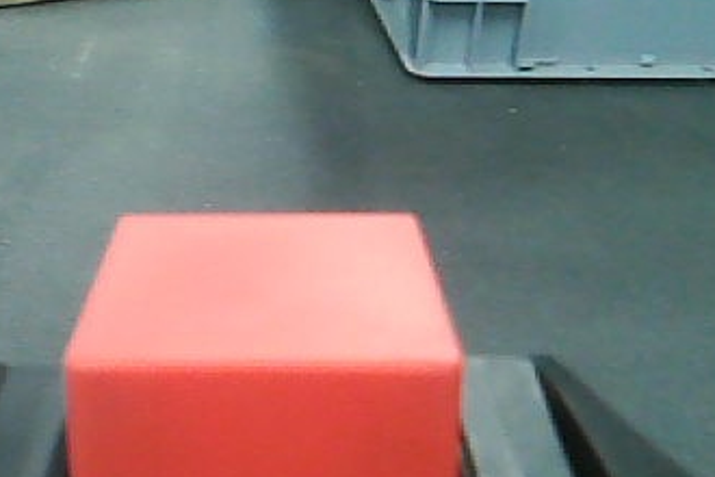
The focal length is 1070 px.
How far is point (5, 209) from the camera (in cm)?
68.1
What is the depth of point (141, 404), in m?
0.09
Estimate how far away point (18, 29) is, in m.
0.96
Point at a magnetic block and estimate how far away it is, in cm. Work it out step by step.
Location: (265, 361)
Edges: (70, 447), (458, 447)
Size in pixels = 458 - 70 = 388 px
Real size ≈ 3.2 cm
Depth = focal length · real size / size in pixels = 1070 · 3.2 / 388 = 8.8 cm
